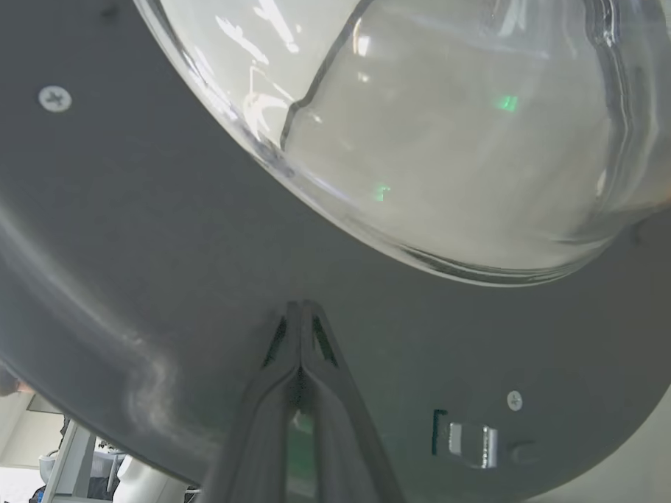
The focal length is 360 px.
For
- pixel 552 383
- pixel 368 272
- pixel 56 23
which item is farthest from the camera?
pixel 552 383

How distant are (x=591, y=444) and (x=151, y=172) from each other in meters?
0.16

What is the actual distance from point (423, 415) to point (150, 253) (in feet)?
0.28

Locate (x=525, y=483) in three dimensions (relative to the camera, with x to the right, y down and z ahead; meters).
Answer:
(0.056, 0.070, 0.114)

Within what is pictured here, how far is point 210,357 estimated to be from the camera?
7.9 centimetres

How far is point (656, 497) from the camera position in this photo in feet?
1.38

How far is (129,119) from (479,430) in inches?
4.94

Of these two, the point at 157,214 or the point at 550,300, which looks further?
the point at 550,300

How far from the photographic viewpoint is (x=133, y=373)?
72 millimetres

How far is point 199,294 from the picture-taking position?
0.266 feet

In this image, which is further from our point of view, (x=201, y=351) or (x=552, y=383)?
(x=552, y=383)

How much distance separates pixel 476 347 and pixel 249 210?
0.264 ft

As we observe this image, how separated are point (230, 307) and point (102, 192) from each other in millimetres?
39

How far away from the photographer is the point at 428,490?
0.331 ft

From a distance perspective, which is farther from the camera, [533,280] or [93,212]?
[533,280]

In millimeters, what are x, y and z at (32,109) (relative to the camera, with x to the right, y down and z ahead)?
(-64, -30, 68)

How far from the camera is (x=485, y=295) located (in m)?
0.12

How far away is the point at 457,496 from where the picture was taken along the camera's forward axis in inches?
4.04

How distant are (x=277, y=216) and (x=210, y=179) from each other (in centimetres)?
2.0

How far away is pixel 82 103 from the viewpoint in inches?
2.87

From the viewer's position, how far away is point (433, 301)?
114 mm

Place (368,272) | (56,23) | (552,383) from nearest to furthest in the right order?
1. (56,23)
2. (368,272)
3. (552,383)

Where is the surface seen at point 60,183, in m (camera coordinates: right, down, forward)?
(-0.059, -0.015, 0.070)
